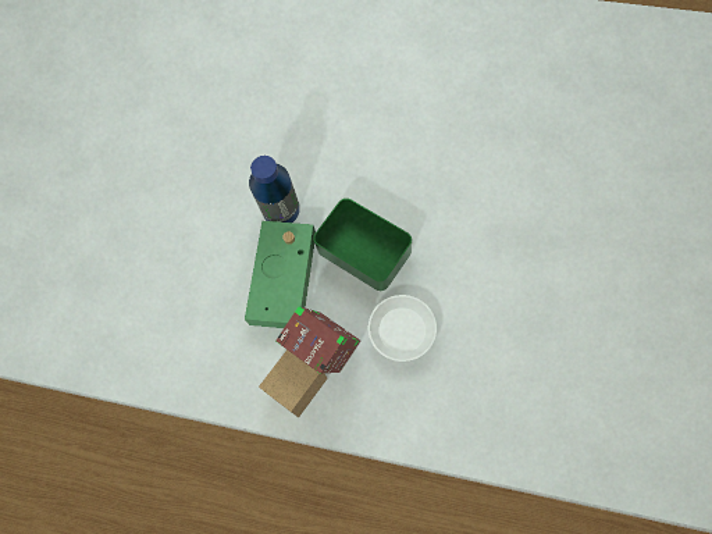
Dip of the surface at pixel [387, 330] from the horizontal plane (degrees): 1
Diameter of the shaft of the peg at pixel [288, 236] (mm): 14
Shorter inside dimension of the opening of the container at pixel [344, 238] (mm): 70
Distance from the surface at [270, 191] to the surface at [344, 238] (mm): 120
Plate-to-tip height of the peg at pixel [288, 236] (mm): 8
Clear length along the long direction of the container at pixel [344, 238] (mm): 103
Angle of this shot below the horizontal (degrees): 69
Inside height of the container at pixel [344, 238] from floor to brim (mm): 34
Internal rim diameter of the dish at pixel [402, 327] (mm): 76
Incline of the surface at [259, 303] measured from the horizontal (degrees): 1
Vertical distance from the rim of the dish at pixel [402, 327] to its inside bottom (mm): 12
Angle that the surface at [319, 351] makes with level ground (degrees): 15
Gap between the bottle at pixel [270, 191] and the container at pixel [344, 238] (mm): 46
